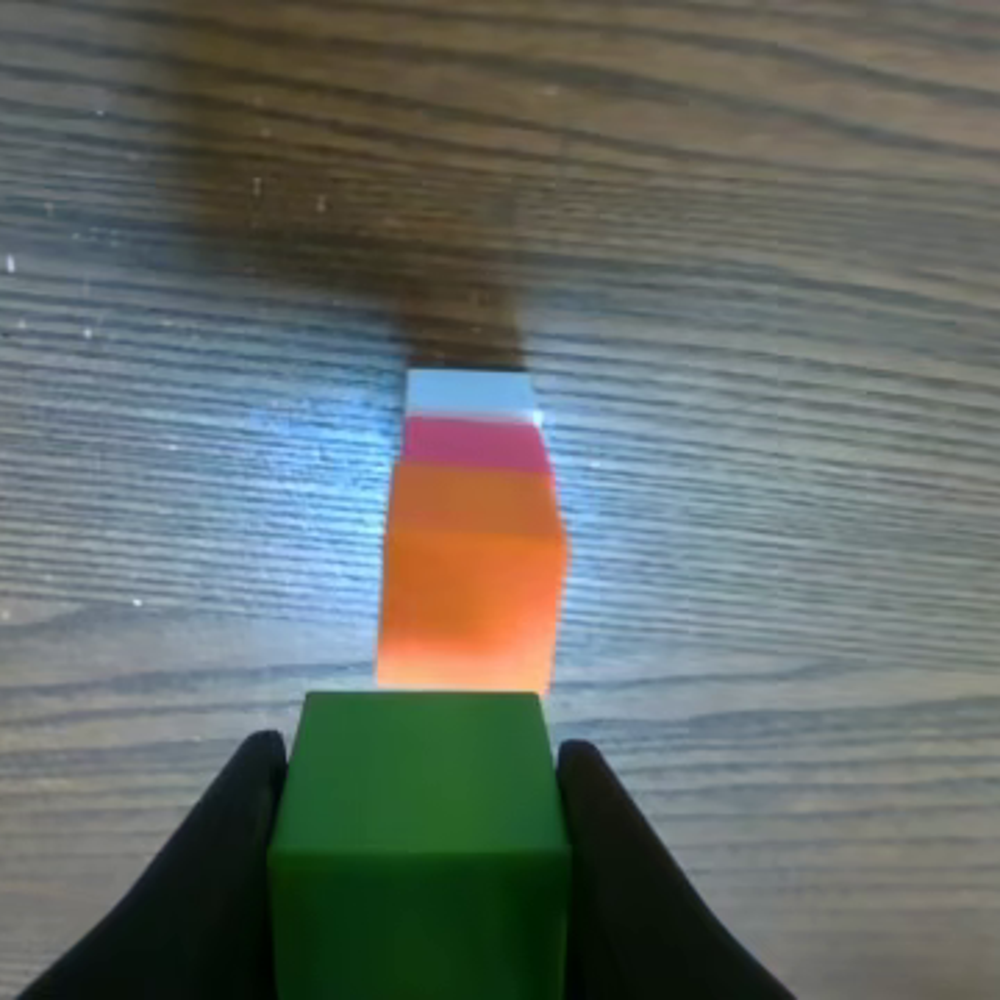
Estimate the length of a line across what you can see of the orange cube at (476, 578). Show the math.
Actual size ≈ 2.5 cm
Edges: (385, 572), (563, 584)
Apparent size = √((563 - 385)² + (584 - 572)²) = 178 px
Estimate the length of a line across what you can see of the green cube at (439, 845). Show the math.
Actual size ≈ 2.6 cm
Edges: (270, 845), (568, 845)
Apparent size = 568 - 270 = 298 px
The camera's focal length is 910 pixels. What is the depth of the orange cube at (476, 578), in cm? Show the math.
Distance from the camera = focal length × actual size / apparent size = 910 × 2.5 / 178 = 12.8 cm
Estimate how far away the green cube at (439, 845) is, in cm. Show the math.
Distance from the camera = focal length × actual size / apparent size = 910 × 2.6 / 298 = 7.9 cm
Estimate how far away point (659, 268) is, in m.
0.186
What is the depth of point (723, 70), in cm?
17.1
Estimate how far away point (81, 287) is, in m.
0.188
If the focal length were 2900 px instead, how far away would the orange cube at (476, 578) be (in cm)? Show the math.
Distance from the camera = focal length × actual size / apparent size = 2900 × 2.5 / 178 = 40.7 cm
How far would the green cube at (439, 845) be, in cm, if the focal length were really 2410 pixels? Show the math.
Distance from the camera = focal length × actual size / apparent size = 2410 × 2.6 / 298 = 21.0 cm
